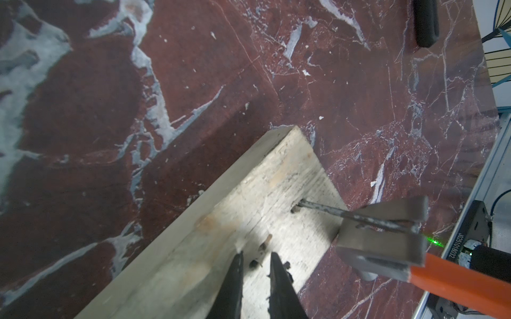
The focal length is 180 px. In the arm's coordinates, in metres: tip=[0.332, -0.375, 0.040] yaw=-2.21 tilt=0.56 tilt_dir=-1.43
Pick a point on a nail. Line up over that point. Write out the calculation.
Nail: pixel (326, 209)
Where the gripper would land: (250, 253)
Error right in the image ≈ 0.047 m
Error up in the image ≈ 0.019 m
Image right, in the arm's axes = (cos(yaw), sin(yaw)) = (cos(-2.21), sin(-2.21)) = (-0.597, -0.803)
Image up, in the arm's axes = (-sin(yaw), cos(yaw)) = (0.803, -0.597)
Move = error right * image right + error up * image up = 0.047 * (-0.597, -0.803) + 0.019 * (0.803, -0.597) = (-0.013, -0.049) m
Goal = tip + move = (0.332, -0.375) + (-0.013, -0.049) = (0.319, -0.424) m
Length of the move = sqrt((-0.013)^2 + (-0.049)^2) = 0.051 m
Lined up already (within 0.02 m)? 0.051 >= 0.02, so no
